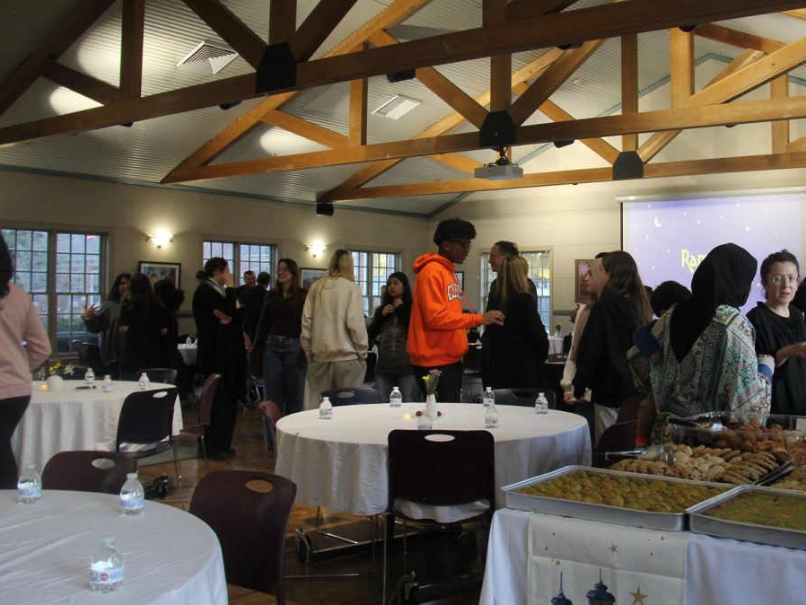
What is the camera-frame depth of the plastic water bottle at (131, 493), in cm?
223.8
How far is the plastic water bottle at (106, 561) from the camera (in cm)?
163.9
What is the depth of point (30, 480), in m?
2.365
